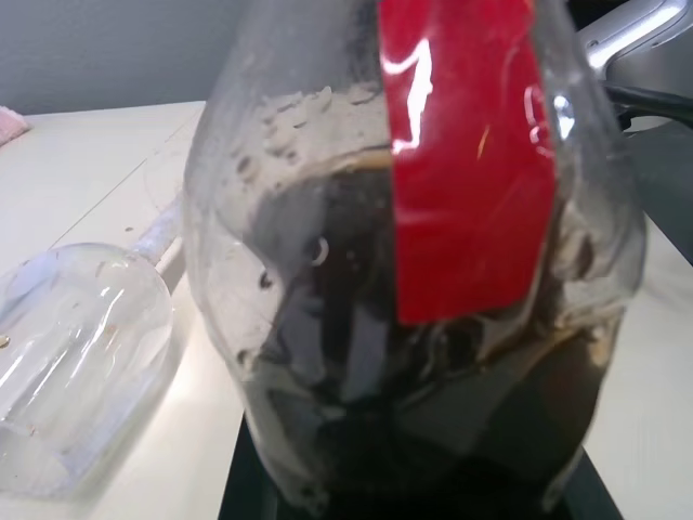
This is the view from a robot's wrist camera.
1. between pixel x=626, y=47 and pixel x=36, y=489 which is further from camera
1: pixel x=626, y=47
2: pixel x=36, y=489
1: pixel x=626, y=47
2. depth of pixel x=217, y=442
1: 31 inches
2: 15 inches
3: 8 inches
3: 8 inches
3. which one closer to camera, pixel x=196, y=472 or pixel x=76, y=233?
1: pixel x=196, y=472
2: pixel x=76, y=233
1: pixel x=196, y=472
